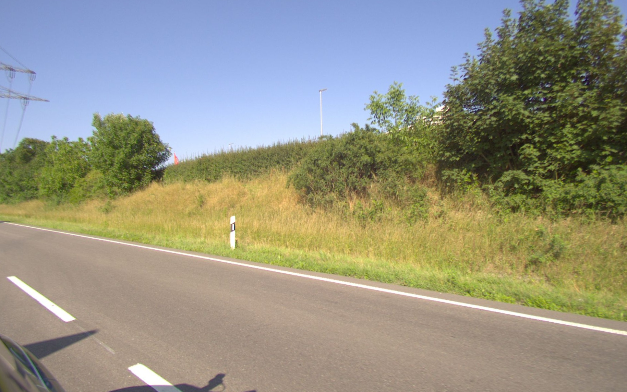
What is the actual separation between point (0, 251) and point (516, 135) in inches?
643

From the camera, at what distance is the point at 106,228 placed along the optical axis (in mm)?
19302

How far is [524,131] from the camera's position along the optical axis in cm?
1054

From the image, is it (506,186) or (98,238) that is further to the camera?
(98,238)

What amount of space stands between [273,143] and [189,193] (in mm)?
6144

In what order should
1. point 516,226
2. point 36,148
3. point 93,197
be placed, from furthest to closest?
point 36,148 > point 93,197 > point 516,226

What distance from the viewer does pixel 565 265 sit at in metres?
7.14

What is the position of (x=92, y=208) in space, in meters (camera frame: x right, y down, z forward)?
(-18.25, 1.00, 27.70)

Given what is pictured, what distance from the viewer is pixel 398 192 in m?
10.8

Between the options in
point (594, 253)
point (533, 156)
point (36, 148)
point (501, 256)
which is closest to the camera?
point (594, 253)

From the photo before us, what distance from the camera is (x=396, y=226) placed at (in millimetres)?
9903

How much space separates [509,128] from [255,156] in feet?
48.7

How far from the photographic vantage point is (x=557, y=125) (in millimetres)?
8854

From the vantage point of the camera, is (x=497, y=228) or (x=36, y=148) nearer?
(x=497, y=228)

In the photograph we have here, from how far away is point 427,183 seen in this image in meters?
11.4

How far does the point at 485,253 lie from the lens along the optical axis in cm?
811

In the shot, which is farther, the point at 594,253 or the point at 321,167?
the point at 321,167

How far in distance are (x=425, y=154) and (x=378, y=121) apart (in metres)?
2.42

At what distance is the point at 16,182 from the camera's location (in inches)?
1853

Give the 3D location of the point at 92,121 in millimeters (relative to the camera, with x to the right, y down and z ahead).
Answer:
(-28360, -9231, 42869)

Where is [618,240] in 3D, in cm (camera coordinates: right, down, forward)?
(594, 83, 686)

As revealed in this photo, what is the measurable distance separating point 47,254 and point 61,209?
2967 cm

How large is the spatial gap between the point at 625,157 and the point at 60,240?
18325mm
